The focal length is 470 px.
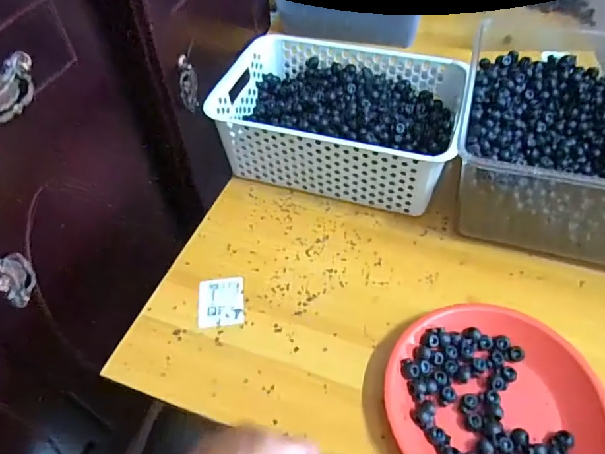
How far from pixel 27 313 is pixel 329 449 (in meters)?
0.384

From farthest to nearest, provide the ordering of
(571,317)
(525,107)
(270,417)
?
(525,107) → (571,317) → (270,417)

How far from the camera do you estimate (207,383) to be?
1.545 feet

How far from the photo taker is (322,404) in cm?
45.3

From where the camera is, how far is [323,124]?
60.6cm

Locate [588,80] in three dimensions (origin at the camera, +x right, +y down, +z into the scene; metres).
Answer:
(0.381, -0.196, 0.627)

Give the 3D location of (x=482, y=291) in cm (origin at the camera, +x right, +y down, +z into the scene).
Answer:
(20.3, 7.3, 52.9)

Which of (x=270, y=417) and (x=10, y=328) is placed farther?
(x=10, y=328)

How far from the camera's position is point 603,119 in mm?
605

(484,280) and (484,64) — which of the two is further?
(484,64)

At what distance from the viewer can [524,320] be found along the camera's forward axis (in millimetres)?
479

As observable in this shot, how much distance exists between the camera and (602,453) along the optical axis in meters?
0.394

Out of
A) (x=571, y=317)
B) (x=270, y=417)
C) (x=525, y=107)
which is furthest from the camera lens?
(x=525, y=107)

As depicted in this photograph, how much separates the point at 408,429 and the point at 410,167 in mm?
271

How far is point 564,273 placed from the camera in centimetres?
52.8

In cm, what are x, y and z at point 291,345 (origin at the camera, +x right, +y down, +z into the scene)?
(-1.2, 12.4, 49.2)

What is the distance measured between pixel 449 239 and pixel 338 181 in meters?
0.154

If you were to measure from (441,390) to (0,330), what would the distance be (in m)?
0.477

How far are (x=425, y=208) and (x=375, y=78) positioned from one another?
20.8cm

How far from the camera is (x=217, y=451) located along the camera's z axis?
0.331 meters

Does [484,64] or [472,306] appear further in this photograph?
[484,64]

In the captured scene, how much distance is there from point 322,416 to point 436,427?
105 millimetres

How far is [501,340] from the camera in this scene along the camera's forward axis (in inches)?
18.49
